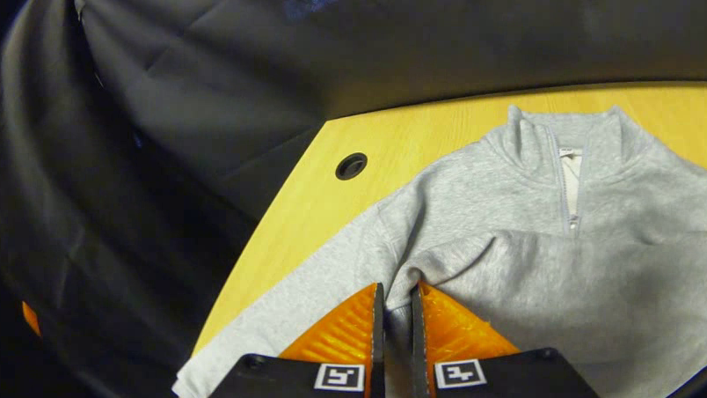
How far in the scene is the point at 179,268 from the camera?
66.6 centimetres

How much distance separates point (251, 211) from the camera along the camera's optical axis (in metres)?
0.808

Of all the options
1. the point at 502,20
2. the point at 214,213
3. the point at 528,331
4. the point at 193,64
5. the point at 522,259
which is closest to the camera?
the point at 528,331

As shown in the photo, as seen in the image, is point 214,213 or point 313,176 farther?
point 214,213

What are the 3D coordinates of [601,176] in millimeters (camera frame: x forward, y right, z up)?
(191, 235, 16)

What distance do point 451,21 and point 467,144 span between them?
0.187 meters

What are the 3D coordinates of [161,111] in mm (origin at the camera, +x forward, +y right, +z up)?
(513, -458, 206)

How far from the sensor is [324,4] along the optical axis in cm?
29.4

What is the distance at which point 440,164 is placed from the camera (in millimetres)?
317

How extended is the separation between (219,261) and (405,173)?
68.9 centimetres

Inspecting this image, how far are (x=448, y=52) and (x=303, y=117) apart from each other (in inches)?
12.11

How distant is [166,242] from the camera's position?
0.672 m

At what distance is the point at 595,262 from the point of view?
0.140 meters

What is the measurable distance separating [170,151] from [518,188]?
30.29 inches

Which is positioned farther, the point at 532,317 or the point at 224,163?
the point at 224,163

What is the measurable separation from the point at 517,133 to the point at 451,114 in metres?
0.130

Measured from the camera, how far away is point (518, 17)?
0.224 meters

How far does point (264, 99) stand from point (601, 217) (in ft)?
1.775

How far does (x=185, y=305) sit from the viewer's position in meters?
0.616

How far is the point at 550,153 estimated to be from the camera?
246 millimetres

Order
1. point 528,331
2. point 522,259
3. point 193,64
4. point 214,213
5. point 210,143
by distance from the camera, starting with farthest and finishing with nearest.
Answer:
point 214,213 → point 210,143 → point 193,64 → point 522,259 → point 528,331

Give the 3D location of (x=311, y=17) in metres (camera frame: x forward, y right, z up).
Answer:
(0.314, -0.070, 0.281)

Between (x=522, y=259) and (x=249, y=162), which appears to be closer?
(x=522, y=259)
